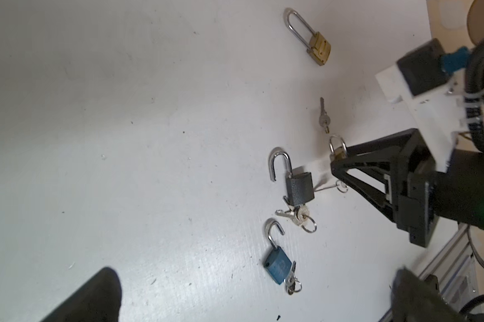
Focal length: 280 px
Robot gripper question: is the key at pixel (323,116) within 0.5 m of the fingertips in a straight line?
Yes
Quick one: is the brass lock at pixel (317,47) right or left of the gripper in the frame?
right
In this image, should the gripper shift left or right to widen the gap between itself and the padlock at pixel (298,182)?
left
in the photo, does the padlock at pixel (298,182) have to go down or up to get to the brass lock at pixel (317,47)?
up
